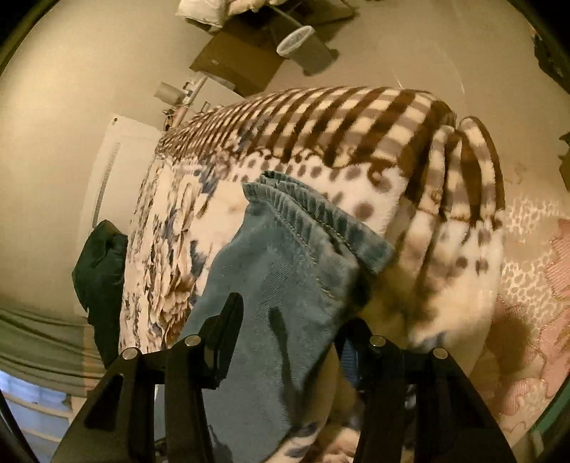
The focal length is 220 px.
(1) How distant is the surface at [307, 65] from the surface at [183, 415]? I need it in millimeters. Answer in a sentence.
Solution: In the real scene, the surface at [183, 415] and the surface at [307, 65] are separated by 1335 mm, point to point.
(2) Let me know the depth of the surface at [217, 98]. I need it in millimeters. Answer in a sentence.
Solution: Along the camera's viewing axis, the surface at [217, 98] is 1175 mm out.
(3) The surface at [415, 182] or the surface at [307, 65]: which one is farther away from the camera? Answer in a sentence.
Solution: Between the surface at [415, 182] and the surface at [307, 65], the greater distance from the camera belongs to the surface at [307, 65].
